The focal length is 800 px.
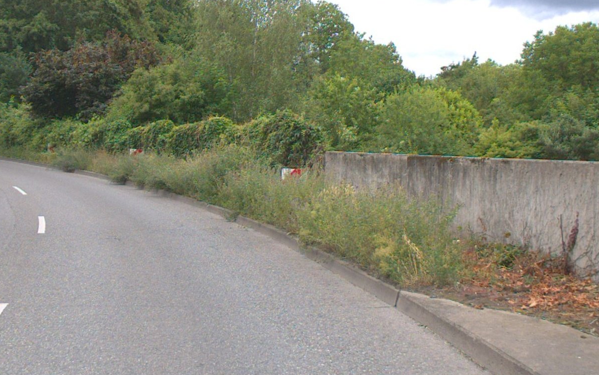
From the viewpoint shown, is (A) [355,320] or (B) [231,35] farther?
(B) [231,35]

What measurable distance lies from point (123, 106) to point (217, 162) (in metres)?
18.3

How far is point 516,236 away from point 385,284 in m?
1.80

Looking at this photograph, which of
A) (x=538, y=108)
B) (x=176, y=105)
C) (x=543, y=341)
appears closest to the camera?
(x=543, y=341)

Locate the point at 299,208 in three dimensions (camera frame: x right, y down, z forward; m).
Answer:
(-0.01, 0.26, 10.59)

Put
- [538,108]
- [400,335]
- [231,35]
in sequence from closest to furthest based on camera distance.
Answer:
[400,335], [231,35], [538,108]

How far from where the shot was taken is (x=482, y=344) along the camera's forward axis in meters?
5.92

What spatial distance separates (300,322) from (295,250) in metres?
4.65

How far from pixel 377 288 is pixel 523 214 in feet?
6.14

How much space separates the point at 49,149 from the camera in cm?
3834

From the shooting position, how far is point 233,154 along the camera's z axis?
18.6m

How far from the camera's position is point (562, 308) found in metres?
6.75

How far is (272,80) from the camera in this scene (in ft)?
115

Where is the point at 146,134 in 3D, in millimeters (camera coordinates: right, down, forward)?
(-5645, -1865, 29452)

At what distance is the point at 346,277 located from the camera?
9.50 m

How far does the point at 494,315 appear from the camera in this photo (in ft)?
21.7

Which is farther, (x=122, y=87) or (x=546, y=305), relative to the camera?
(x=122, y=87)

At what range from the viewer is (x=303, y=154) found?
17.3 m

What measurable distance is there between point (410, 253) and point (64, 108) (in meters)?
35.2

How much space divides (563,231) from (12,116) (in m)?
41.4

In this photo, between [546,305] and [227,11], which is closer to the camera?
[546,305]

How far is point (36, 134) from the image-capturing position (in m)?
41.5

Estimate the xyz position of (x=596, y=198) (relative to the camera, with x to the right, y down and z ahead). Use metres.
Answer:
(2.77, 0.09, 7.71)
